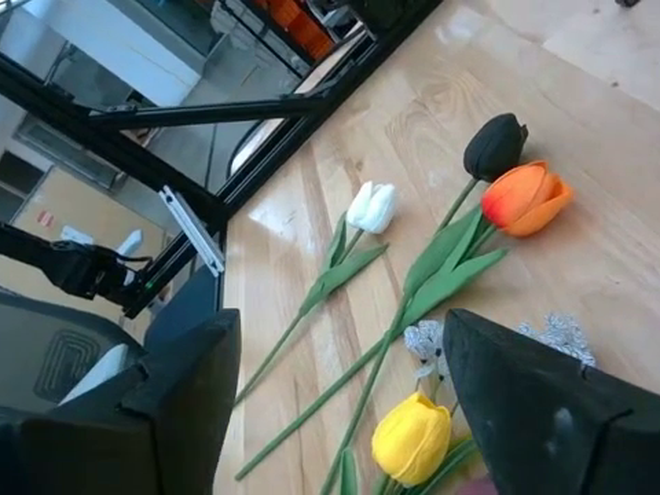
Guess how far the yellow tulip seen at <413, 437> is from the lens.
~21.9 centimeters

Which is farther from the spot the photo was taken from, the surface at <316, 279> or the surface at <135, 224>?
the surface at <135, 224>

Camera-to-surface at <128, 63> range?
~475.4 centimeters

How far is the surface at <10, 184> from me, looking through this camera?
~411.0 centimeters

Could you check which is nearer to the camera, the surface at <336, 204> or the surface at <586, 388>?
the surface at <586, 388>

The surface at <231, 334> — depth?
~9.2 centimeters

Distance from the yellow tulip seen at <413, 437> to the surface at <231, 334>?
~15.9 centimeters

